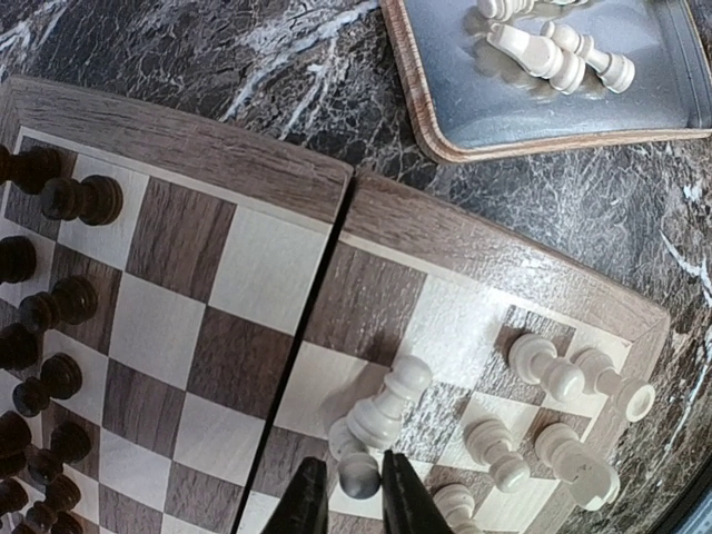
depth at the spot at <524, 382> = 4.6 in.
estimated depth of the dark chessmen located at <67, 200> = 3.1 in.
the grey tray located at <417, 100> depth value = 4.6 in.
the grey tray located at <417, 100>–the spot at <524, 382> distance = 4.0 in.
